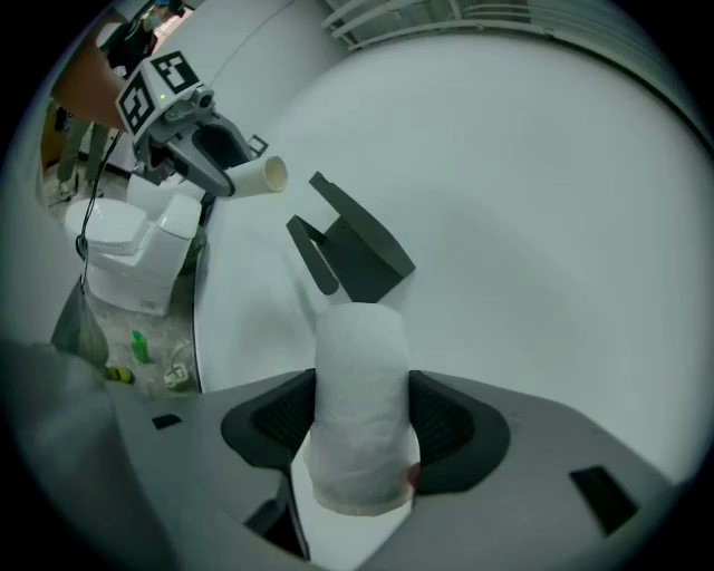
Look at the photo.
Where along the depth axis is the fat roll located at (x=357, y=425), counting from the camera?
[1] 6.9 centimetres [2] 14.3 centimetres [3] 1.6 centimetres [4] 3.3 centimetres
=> 1
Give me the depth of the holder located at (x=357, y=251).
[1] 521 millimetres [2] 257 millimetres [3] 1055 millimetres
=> 2
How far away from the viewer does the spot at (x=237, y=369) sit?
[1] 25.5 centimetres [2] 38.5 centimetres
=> 2
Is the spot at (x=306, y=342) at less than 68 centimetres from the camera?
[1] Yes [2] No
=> 1
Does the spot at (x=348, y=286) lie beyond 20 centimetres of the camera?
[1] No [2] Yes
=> 2
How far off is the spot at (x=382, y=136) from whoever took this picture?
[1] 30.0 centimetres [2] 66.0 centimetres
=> 1
